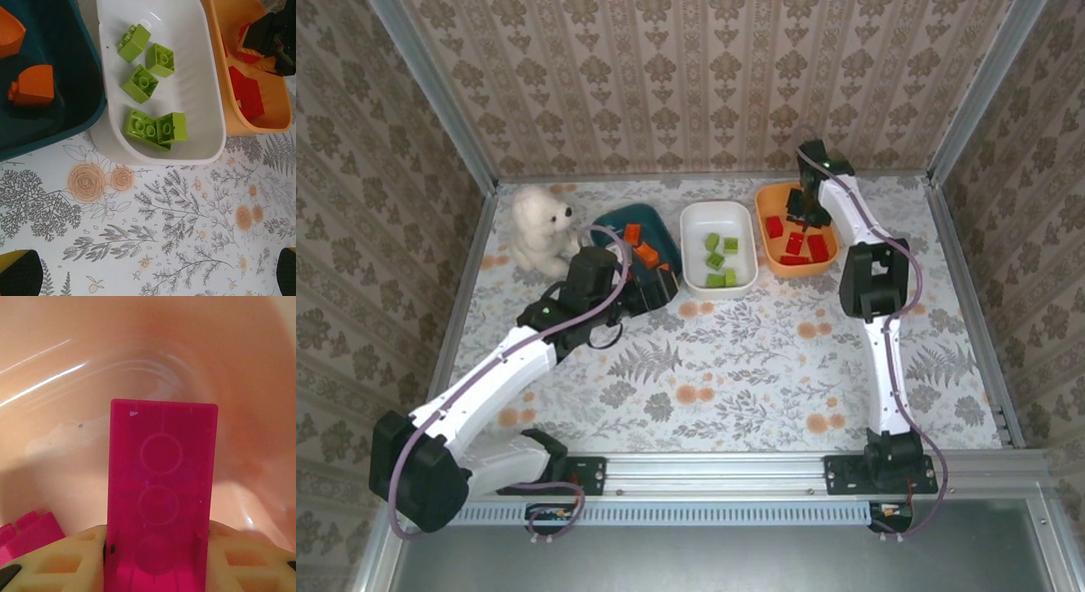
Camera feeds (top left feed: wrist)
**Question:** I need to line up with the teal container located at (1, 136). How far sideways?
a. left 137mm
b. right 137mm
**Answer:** a. left 137mm

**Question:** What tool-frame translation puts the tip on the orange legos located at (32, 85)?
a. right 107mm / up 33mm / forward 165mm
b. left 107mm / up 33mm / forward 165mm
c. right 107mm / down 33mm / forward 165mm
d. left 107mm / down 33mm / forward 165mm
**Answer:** b. left 107mm / up 33mm / forward 165mm

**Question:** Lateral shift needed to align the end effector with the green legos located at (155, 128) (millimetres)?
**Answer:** left 1mm

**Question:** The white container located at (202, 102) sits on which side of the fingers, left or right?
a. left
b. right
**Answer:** b. right

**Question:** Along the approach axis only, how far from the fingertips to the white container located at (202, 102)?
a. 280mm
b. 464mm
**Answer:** a. 280mm

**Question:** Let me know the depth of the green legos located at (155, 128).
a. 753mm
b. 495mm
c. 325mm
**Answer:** c. 325mm

